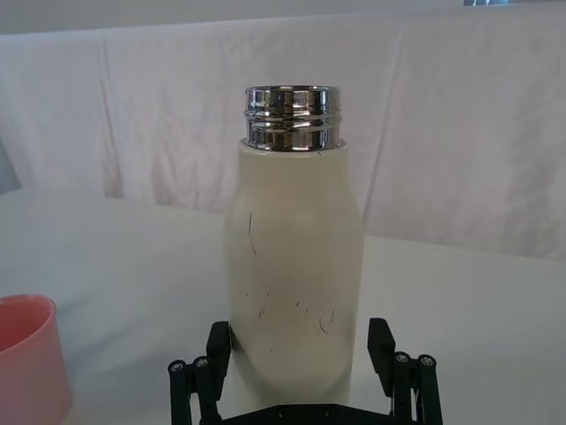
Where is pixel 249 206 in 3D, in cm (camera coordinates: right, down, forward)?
(-1.5, -0.5, 14.2)

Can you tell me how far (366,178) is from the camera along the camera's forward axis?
21.78 inches

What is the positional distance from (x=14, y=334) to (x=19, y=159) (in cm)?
75.2

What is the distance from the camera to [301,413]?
0.133m

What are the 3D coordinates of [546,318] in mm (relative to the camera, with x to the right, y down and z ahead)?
(263, 101, 348)

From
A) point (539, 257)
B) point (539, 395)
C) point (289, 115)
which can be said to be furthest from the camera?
point (539, 257)

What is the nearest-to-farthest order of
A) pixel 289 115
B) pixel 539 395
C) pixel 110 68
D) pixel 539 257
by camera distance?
pixel 289 115 < pixel 539 395 < pixel 539 257 < pixel 110 68

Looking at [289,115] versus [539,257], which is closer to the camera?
[289,115]

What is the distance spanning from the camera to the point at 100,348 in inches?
12.42

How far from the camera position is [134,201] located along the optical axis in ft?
2.453

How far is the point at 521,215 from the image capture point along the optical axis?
49.9cm

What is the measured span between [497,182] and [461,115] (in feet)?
0.362

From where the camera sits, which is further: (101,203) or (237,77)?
(101,203)

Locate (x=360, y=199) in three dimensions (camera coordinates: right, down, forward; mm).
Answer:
(121, -30, 569)

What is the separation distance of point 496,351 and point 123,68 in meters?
0.714

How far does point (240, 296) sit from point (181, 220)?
1.544 feet

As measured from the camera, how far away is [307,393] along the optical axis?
0.158 meters

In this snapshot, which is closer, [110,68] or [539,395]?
[539,395]

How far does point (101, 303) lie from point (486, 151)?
1.735 feet

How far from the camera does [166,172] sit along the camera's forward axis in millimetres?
693

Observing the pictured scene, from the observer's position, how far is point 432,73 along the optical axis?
0.472 metres

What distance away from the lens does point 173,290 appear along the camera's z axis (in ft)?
1.314

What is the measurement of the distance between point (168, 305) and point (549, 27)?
0.552 m
